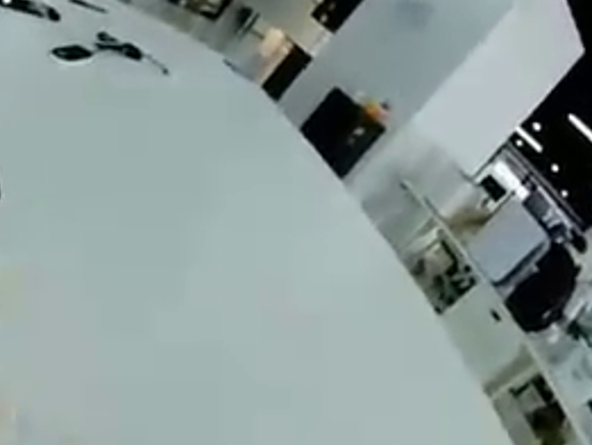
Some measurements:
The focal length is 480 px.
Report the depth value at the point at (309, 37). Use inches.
229.3 in.
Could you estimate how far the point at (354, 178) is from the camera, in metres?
2.656 m.
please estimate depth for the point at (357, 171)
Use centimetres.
265.5 cm.
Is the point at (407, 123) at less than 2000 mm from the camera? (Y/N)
N.
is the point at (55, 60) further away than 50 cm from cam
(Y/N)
Y.
